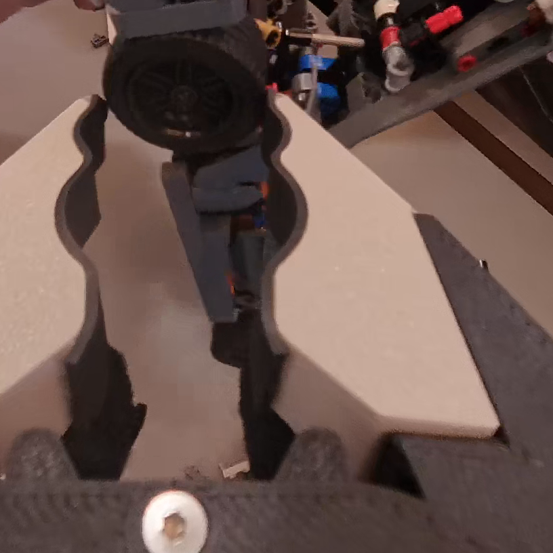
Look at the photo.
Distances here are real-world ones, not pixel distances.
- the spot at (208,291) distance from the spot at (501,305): 13 cm
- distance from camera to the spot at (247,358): 26 cm
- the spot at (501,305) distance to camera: 9 cm
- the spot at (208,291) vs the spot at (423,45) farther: the spot at (208,291)
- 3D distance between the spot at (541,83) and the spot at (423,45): 29 cm
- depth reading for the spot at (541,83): 40 cm
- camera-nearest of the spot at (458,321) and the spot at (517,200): the spot at (458,321)
